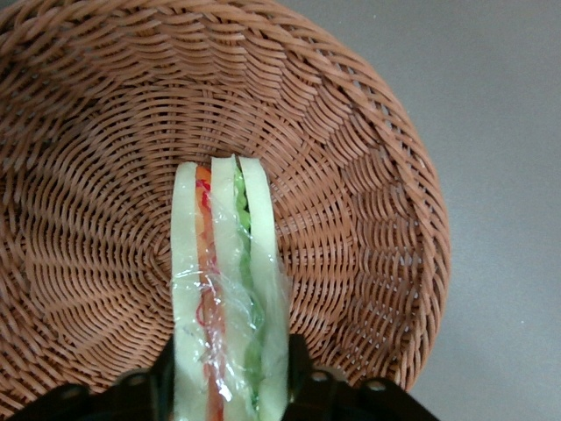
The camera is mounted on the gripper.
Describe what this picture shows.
A black gripper holds a plastic-wrapped sandwich with white bread and red and green fillings over a round woven basket on a plain grey surface.
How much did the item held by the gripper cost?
Can't tell from the photo
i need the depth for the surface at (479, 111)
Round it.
22 cm.
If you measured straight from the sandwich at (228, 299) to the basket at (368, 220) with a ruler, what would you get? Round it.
10 cm.
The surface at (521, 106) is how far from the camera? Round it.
22 cm.
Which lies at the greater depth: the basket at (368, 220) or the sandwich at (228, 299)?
The basket.
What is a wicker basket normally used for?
Holding or carrying things
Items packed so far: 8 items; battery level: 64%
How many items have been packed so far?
8 items
